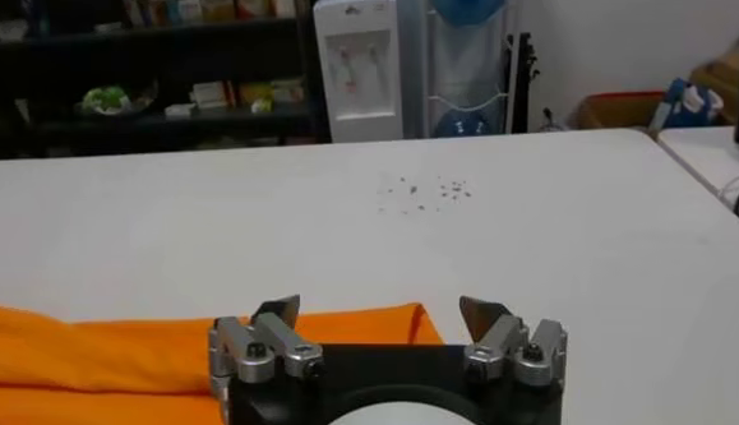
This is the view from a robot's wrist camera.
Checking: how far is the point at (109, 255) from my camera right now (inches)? Approx. 19.2 in
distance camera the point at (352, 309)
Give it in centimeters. Approx. 38.4 cm
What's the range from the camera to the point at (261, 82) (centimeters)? Approx. 195.0 cm
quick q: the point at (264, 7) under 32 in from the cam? No
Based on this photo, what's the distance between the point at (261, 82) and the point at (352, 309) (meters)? Approx. 1.787 m
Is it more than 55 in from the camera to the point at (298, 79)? Yes
